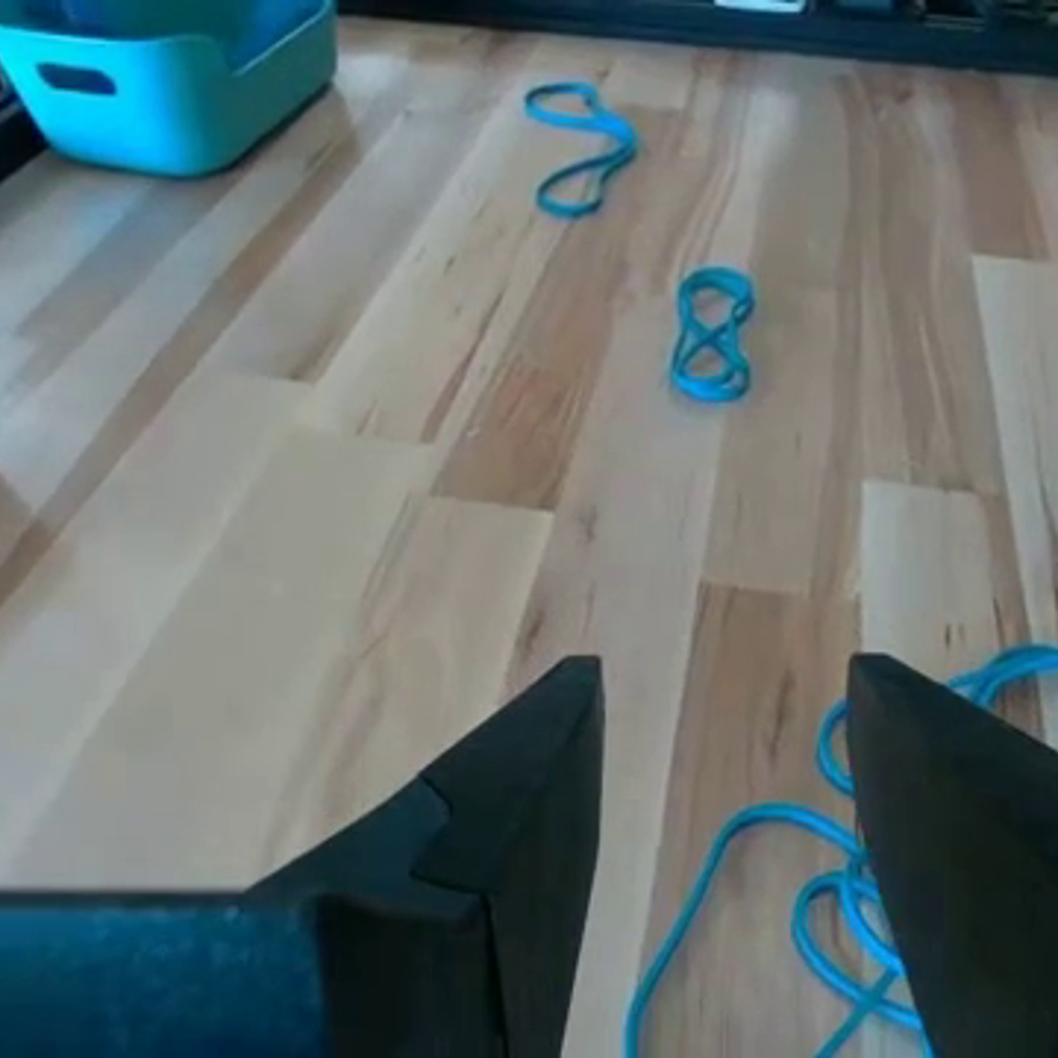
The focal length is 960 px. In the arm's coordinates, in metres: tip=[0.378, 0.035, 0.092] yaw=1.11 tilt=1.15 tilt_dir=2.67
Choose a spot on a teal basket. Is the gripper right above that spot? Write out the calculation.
Teal basket: at (157, 83)
Where the gripper would land: (696, 1023)
Error right in the picture: about -0.202 m
Error up in the picture: about 0.319 m
Picture right, in the arm's axes = (cos(yaw), sin(yaw)) = (cos(1.11), sin(1.11)) = (0.445, 0.896)
Picture up, in the arm's axes = (-sin(yaw), cos(yaw)) = (-0.896, 0.445)
Move = error right * picture right + error up * picture up = -0.202 * (0.445, 0.896) + 0.319 * (-0.896, 0.445) = (-0.376, -0.039) m
Goal = tip + move = (0.378, 0.035) + (-0.376, -0.039) = (0.002, -0.004) m
Distance to move = sqrt((-0.376)^2 + (-0.039)^2) = 0.378 m
Lined up (within 0.02 m)? 0.378 >= 0.02, so no
